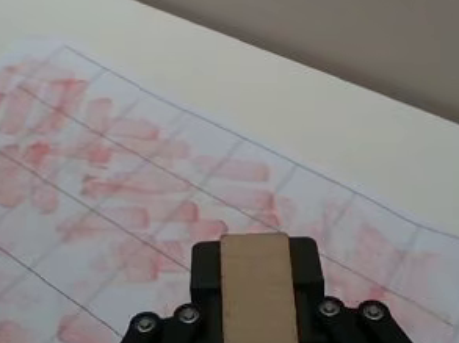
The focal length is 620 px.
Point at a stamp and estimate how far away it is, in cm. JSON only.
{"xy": [254, 328], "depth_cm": 14.4}
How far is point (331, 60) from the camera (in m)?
0.352
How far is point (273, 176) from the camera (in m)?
0.301
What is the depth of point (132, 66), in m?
0.360
